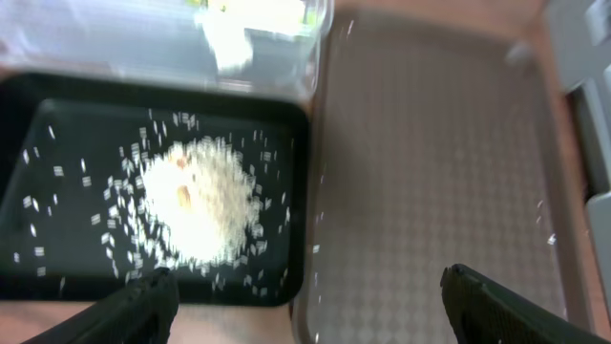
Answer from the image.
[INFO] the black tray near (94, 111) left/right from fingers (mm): left 210
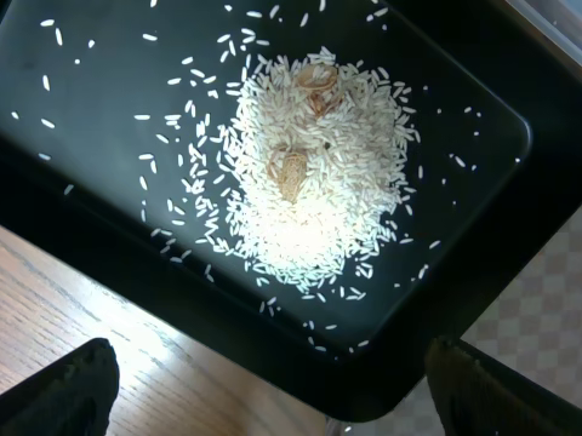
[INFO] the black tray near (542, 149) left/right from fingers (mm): right 139
